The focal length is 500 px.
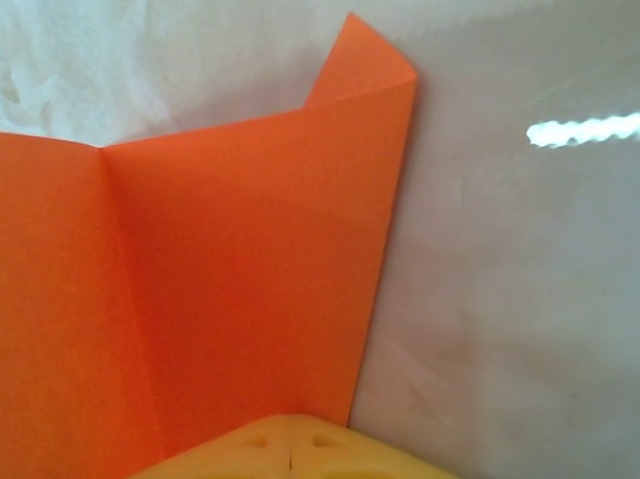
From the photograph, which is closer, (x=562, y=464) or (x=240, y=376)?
(x=562, y=464)

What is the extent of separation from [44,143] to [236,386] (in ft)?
0.18

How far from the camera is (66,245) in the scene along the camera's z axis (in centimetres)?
8.3

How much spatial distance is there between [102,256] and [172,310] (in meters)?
0.02

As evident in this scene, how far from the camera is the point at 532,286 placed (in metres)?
0.06

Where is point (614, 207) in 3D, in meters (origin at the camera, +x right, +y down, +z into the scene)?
(0.030, -0.003, 0.052)

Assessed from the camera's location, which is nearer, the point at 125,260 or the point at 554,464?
the point at 554,464

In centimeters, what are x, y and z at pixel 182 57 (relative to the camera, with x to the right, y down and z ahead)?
(-2.4, -3.2, 8.7)

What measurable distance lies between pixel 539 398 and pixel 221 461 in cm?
4.4

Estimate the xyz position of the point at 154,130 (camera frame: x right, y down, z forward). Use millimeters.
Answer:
(-33, -22, 97)

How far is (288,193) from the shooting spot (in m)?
0.08

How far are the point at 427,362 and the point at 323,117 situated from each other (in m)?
0.04

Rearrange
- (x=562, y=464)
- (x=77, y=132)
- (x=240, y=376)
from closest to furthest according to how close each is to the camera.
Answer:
(x=562, y=464) < (x=240, y=376) < (x=77, y=132)

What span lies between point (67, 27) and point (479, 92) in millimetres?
94

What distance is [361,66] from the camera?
65mm

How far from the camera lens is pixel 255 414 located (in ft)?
0.31

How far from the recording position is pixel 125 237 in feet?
0.32

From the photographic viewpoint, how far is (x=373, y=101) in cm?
6.5

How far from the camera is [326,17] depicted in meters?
0.07

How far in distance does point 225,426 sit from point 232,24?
0.245ft

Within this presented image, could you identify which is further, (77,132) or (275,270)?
(77,132)

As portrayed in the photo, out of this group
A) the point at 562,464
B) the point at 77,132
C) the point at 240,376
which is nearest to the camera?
the point at 562,464

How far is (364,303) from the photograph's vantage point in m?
0.07
